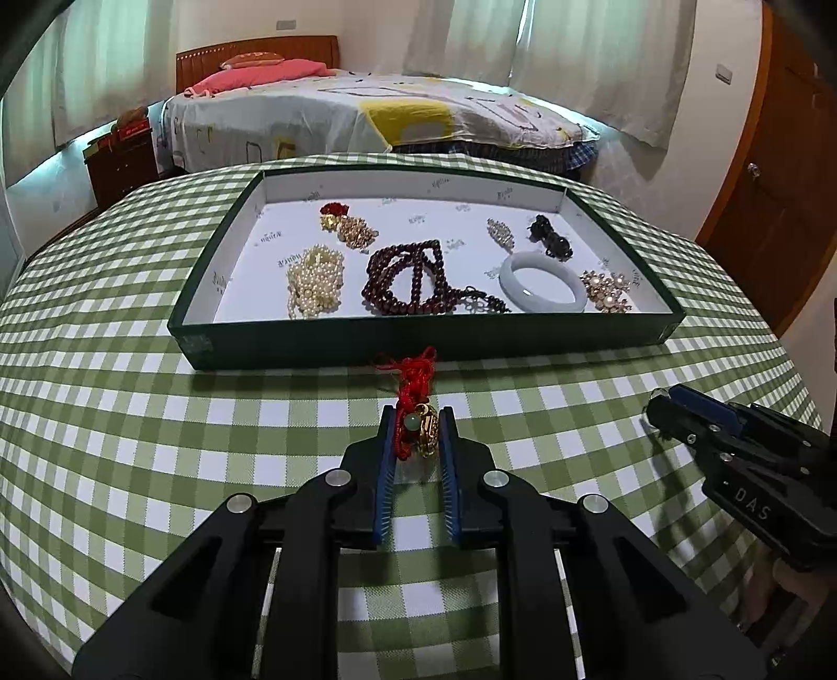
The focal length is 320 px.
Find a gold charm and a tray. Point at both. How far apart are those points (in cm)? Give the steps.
Gold charm: at (428, 435), depth ≈ 11.1 cm
Tray: at (216, 298), depth ≈ 17.5 cm
Offset across the image ≈ 14.5 cm
Depth offset = 17.5 − 11.1 = 6.4 cm
Total distance = √(offset across the image² + depth offset²) = √(14.5² + 6.4²) = 15.8 cm
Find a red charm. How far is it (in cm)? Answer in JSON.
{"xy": [417, 371], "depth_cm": 13.0}
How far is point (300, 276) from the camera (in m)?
0.183
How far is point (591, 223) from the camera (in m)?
0.286
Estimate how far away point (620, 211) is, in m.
0.479
